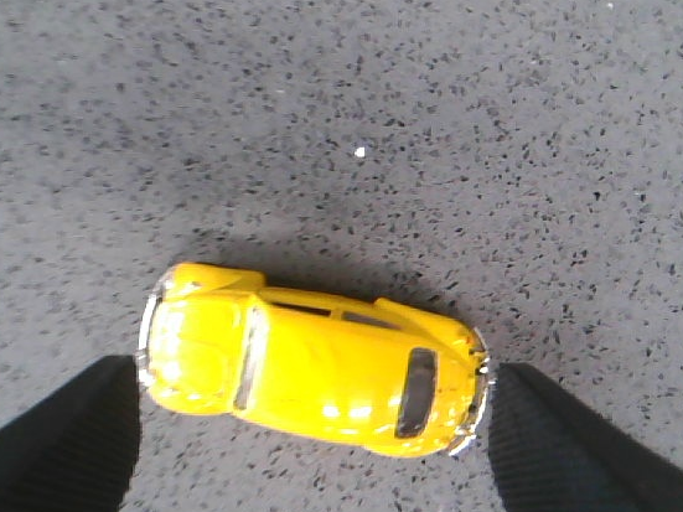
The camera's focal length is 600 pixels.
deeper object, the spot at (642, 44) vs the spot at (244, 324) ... the spot at (642, 44)
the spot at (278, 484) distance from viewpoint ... 0.208 metres
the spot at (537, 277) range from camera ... 0.209 metres
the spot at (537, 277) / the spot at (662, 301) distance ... 0.042 metres
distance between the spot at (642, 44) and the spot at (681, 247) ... 0.070 metres
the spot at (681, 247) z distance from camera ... 0.209 metres
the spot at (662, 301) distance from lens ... 0.209 metres
